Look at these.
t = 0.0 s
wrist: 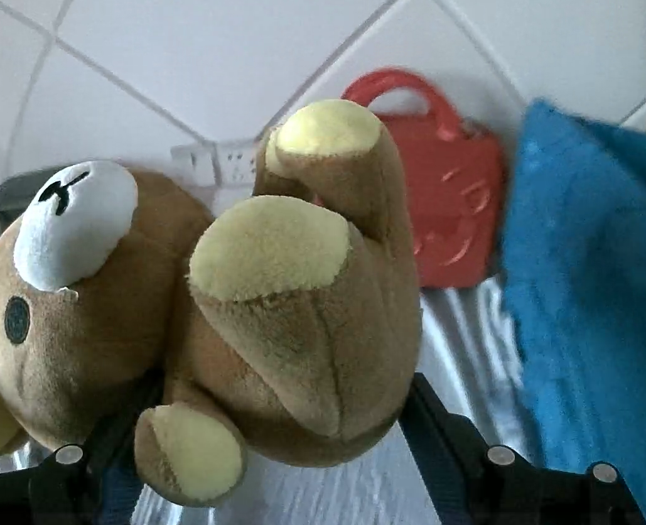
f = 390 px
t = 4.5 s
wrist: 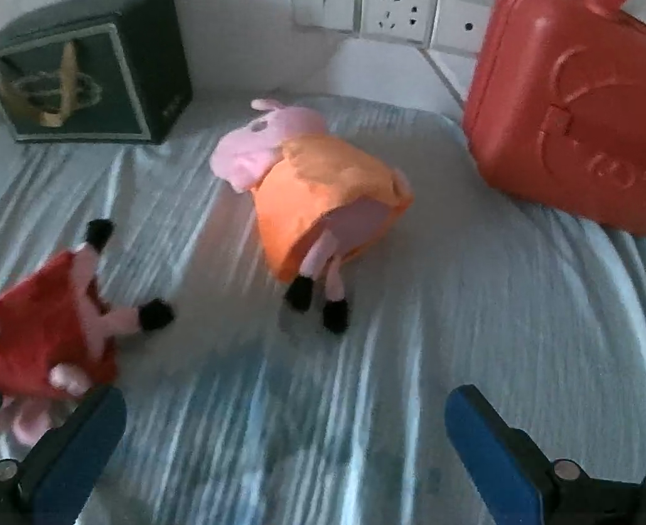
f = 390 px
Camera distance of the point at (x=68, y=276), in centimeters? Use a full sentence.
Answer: Seen from the camera, the point at (x=68, y=276) lies at a depth of 21.6 cm.
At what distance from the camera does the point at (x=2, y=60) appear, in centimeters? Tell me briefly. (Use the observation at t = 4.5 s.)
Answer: The point at (x=2, y=60) sits 31.0 cm from the camera.
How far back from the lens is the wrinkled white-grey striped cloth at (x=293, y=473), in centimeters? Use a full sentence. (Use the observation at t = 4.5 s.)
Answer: As far as I can tell, the wrinkled white-grey striped cloth at (x=293, y=473) is 24.0 cm from the camera.
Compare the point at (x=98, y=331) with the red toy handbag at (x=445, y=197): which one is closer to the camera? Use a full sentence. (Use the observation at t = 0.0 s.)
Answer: In the comparison between the point at (x=98, y=331) and the red toy handbag at (x=445, y=197), the closer to the camera is the point at (x=98, y=331).
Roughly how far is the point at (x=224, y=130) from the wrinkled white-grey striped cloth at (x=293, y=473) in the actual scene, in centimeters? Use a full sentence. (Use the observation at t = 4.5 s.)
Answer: The estimated distance from the wrinkled white-grey striped cloth at (x=293, y=473) to the point at (x=224, y=130) is 38.1 cm.
